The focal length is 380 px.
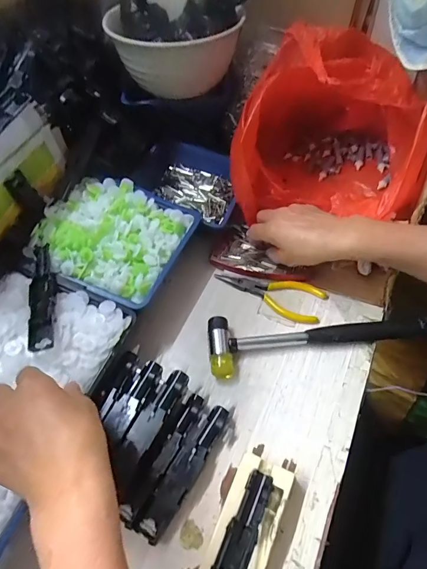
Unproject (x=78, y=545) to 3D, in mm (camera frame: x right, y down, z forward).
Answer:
(-72, 138, 201)

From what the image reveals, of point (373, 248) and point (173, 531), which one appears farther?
point (373, 248)

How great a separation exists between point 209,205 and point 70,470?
0.357m

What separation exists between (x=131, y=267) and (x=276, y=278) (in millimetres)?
166

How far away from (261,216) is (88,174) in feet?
0.719

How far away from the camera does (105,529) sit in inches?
8.28

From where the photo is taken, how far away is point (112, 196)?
448mm

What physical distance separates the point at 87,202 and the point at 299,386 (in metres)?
0.306

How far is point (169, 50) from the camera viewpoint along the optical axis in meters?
0.412

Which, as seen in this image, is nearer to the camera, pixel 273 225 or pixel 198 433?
pixel 198 433

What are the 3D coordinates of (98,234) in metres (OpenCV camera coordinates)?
(-0.125, -0.055, 0.414)

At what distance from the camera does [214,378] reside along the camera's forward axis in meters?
0.389

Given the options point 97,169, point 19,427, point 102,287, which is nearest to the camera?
point 19,427

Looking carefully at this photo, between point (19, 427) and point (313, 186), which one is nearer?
point (19, 427)

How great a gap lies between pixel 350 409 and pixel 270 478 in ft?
0.341

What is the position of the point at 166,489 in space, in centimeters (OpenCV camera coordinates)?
(-4.0, 17.2, 31.8)

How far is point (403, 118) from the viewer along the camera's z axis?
0.446 meters

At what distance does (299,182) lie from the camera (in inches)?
21.80

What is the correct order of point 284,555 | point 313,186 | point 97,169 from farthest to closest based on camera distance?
1. point 313,186
2. point 97,169
3. point 284,555

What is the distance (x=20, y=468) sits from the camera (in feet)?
0.755

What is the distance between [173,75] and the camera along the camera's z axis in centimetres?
44.6

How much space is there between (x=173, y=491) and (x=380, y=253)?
0.931ft

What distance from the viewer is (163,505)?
0.312 m
